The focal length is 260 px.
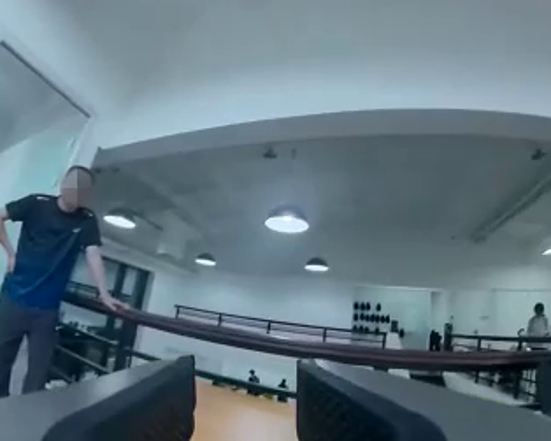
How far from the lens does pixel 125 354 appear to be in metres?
1.30

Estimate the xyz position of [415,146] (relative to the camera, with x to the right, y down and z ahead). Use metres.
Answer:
(1.927, -1.015, 3.423)

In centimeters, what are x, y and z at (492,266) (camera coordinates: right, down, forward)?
(502.9, 99.5, 524.1)

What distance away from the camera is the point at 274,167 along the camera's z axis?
4.21 m

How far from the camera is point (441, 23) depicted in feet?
5.08

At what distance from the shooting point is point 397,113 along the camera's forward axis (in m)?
1.40

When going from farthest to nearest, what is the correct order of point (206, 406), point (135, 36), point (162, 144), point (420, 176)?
point (420, 176) → point (135, 36) → point (162, 144) → point (206, 406)

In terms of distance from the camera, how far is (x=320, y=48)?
1718mm

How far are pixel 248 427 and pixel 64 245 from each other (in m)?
1.48

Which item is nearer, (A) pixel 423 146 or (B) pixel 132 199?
(A) pixel 423 146

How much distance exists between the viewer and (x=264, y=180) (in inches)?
179.86

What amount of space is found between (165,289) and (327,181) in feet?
17.75

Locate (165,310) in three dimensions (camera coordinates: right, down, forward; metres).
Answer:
(-3.073, 2.541, 6.822)

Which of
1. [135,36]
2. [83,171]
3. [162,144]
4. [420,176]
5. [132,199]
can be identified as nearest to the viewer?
[83,171]

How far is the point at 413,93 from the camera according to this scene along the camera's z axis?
137.9 centimetres

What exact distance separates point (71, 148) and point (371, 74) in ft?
7.40

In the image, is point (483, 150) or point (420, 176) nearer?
point (483, 150)

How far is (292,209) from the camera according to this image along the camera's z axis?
3.17 m

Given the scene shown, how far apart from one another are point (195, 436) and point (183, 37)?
3110 mm

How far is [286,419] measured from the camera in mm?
713

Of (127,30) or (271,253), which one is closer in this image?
(127,30)

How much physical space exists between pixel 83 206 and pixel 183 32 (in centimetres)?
210.3

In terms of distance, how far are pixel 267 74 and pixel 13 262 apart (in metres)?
2.12
